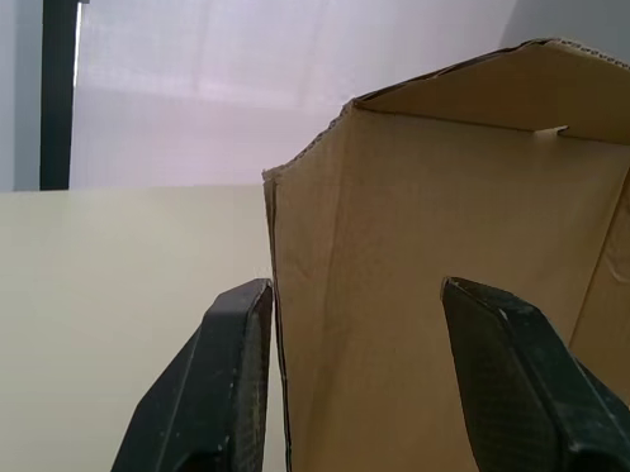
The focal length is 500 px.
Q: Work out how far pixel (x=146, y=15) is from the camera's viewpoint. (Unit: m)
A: 0.634 m
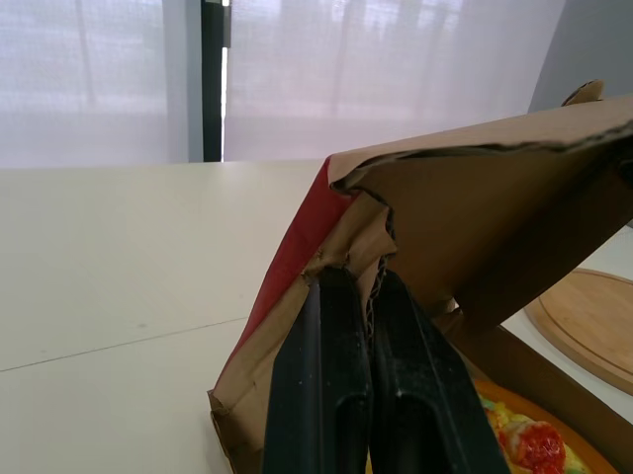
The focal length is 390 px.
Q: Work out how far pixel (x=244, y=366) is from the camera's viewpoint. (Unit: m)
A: 0.145 m
